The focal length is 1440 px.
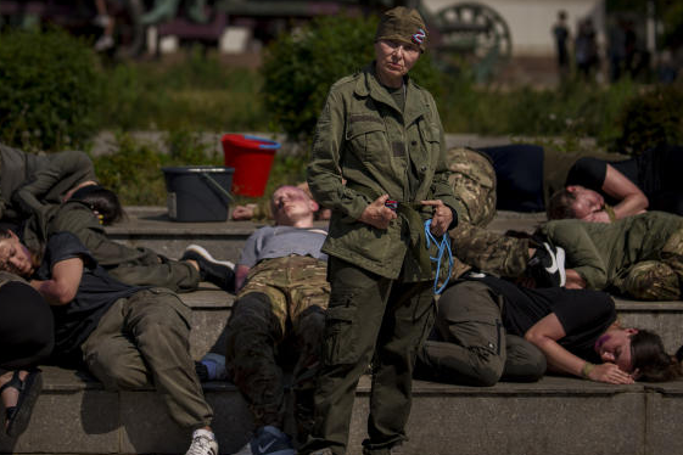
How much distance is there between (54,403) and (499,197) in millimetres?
3761

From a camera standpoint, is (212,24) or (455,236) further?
(212,24)

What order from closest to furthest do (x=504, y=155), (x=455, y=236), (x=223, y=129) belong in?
(x=455, y=236), (x=504, y=155), (x=223, y=129)

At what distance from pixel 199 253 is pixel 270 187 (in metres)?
2.49

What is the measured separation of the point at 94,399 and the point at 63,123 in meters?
5.49

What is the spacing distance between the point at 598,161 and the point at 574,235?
4.13 feet

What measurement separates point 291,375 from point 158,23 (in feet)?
51.7

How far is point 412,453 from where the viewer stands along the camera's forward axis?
6.12m

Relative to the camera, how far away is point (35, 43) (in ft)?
37.4

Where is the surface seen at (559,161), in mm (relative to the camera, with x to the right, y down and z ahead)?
(1384, -421, 9095)

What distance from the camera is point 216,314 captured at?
701 centimetres

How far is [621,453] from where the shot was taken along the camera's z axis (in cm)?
620

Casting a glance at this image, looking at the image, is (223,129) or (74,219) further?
(223,129)

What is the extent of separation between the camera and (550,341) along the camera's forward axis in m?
6.42

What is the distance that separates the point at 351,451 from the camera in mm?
6184

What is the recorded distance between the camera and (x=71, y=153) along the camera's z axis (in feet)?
26.2

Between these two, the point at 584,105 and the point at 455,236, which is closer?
the point at 455,236

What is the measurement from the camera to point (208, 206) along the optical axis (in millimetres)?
8468

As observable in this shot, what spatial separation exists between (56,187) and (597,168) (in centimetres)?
306

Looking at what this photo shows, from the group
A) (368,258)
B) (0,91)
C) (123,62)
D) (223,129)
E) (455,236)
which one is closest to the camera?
(368,258)

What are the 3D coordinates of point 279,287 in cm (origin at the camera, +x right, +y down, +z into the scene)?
(-28, 27, 647)

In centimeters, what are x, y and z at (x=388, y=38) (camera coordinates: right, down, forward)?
(18, -71, 536)

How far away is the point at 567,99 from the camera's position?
14.4 metres
